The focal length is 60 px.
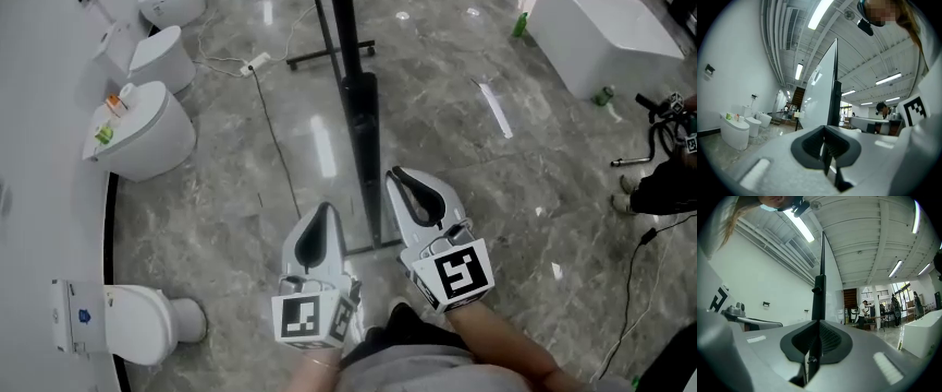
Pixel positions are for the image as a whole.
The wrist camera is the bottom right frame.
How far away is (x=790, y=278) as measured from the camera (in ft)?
6.721

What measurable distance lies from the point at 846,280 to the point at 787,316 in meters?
2.983

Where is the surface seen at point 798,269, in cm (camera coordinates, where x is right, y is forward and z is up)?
(-74.5, 203.6, 82.2)

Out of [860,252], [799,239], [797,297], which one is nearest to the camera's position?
[799,239]

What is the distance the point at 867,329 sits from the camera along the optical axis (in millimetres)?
2208

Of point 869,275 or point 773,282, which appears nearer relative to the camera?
point 773,282

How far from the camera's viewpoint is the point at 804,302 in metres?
2.517

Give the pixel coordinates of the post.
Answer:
(819, 295)

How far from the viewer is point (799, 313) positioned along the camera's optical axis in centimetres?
214.1

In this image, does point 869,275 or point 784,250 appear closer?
point 784,250

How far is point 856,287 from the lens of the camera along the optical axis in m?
3.253

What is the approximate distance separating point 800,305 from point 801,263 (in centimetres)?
159.2

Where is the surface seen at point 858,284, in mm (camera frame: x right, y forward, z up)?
(2531, 3216, 459)

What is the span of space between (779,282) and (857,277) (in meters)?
3.548

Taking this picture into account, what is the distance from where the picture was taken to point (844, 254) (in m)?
1.608

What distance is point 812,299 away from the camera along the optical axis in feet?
9.874

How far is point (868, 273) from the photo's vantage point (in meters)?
2.246

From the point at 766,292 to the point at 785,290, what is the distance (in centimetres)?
61.5
